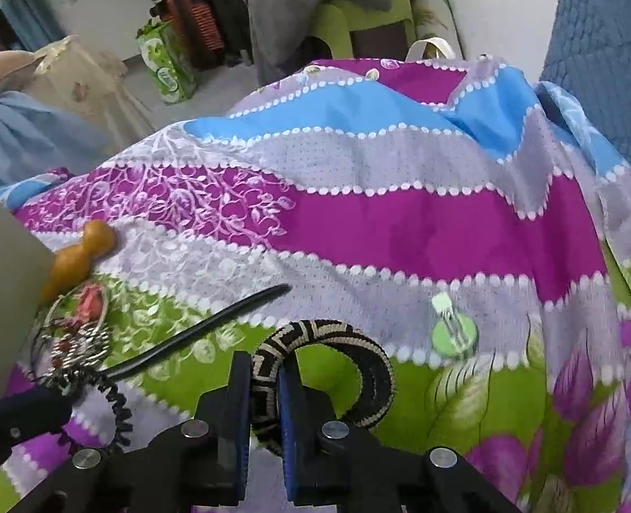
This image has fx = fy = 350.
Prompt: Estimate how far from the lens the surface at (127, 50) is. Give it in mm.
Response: 1856 mm.

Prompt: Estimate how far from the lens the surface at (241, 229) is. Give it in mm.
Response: 237 mm.

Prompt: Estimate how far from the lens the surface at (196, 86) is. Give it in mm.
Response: 1394 mm.

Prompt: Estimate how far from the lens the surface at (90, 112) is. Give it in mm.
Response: 648 mm.

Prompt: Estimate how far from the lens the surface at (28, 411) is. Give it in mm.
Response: 108 mm.

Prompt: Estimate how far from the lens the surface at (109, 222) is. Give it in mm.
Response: 249 mm.

